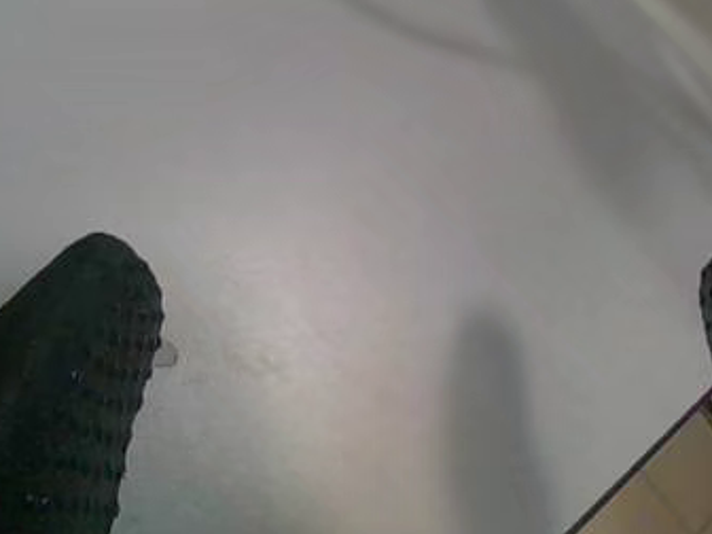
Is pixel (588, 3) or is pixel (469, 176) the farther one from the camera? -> pixel (588, 3)
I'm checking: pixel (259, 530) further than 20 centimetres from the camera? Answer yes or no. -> no
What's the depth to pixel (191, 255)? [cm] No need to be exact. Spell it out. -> fifteen centimetres
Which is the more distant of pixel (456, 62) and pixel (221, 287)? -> pixel (456, 62)
